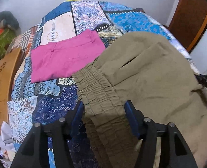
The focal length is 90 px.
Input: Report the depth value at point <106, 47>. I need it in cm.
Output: Approximately 25.5 cm.
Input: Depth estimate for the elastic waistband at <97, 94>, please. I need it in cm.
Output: I'd estimate 13.1 cm.
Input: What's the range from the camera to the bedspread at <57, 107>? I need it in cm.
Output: Roughly 18.0 cm.
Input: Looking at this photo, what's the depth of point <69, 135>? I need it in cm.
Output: Looks like 5.8 cm.
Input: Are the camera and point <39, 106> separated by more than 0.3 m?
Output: Nope
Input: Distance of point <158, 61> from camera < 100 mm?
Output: Nope
